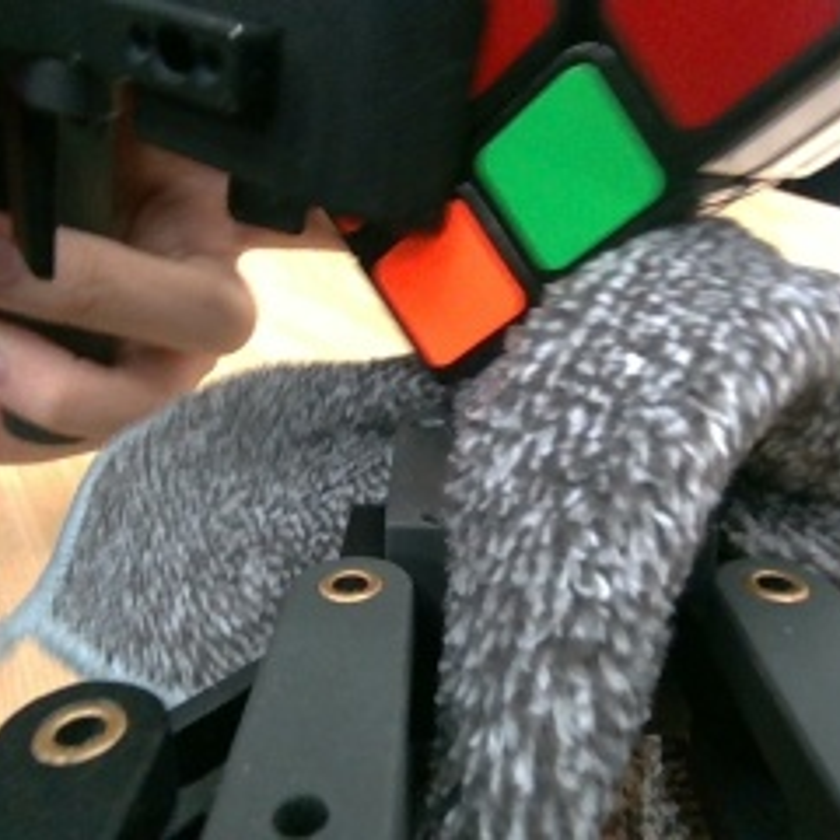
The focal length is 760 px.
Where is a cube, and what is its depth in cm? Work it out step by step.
Position in the image: (558, 159)
Endpoints: (501, 213), (632, 119)
Span in the image = √((632 − 501)² + (213 − 119)²) = 161 px
Physical span ≈ 1.6 cm
Depth = focal length × physical span / span in the image = 760 × 1.6 / 161 = 7.6 cm
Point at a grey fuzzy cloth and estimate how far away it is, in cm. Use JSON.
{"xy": [624, 509], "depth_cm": 6.1}
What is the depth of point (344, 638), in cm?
6.4
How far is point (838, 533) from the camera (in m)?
0.095
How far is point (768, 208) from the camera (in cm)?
54.0
